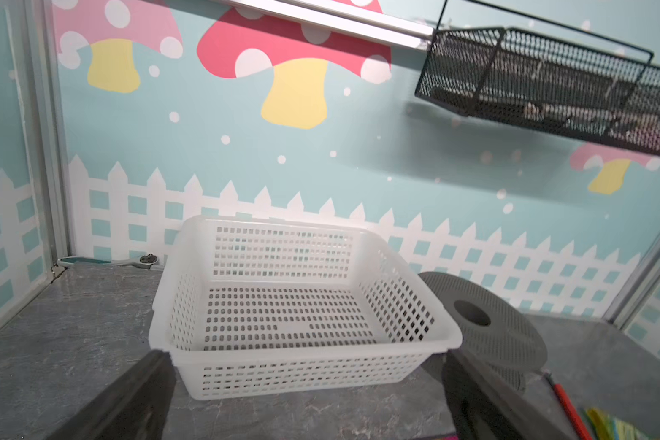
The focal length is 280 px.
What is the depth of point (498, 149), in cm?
52.1
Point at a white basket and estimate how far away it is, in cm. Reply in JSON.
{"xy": [289, 306], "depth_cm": 48.0}
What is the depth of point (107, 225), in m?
0.495
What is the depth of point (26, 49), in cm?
36.6
